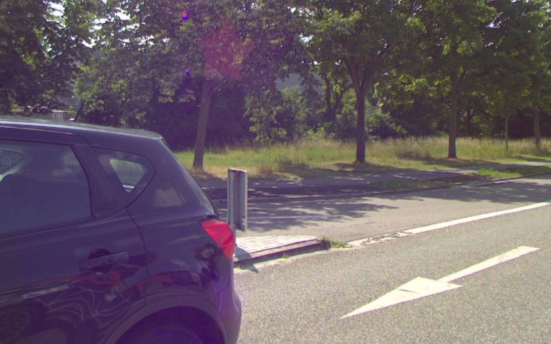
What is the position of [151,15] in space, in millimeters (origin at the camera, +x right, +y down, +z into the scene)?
(-4254, -5198, 18308)

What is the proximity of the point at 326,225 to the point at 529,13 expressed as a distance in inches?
1122

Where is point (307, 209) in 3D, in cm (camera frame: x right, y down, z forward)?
(66, 77, 1229)

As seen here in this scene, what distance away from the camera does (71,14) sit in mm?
21940

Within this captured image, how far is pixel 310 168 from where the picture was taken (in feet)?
73.9

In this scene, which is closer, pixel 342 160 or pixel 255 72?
pixel 255 72

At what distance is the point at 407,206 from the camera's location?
1318 centimetres

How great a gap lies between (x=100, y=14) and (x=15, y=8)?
655 cm

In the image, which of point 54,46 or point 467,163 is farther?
point 467,163

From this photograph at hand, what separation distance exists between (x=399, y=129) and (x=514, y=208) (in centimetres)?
3977

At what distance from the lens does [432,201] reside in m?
14.3

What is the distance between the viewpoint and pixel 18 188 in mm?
2953

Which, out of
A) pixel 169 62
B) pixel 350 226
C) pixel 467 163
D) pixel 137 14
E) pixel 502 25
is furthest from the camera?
pixel 502 25

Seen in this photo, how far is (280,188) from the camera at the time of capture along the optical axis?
613 inches

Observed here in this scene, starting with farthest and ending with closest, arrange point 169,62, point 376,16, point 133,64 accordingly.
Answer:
point 376,16 > point 133,64 > point 169,62

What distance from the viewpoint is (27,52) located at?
22.3m

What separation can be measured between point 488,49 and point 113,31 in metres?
21.5

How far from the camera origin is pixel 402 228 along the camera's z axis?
982 centimetres

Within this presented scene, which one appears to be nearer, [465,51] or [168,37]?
[168,37]

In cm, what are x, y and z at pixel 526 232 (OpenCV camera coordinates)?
(397, 91, 974)

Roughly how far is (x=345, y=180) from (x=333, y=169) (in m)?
5.22

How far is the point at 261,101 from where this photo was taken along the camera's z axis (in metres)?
20.8

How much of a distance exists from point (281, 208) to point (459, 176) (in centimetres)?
1197
